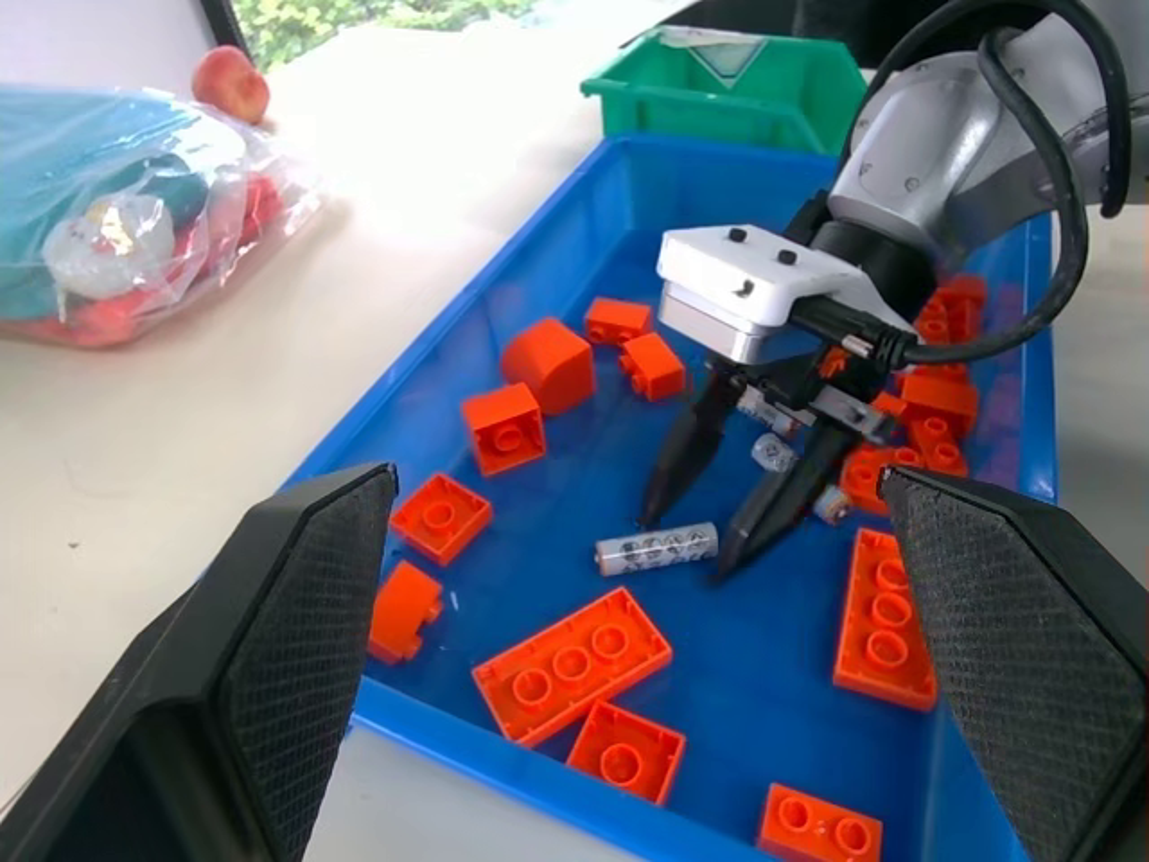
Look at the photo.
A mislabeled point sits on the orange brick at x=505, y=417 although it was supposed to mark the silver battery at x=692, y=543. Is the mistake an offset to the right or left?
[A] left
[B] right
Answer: A
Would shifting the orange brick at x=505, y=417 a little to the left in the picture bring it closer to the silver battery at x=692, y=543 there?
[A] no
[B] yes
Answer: A
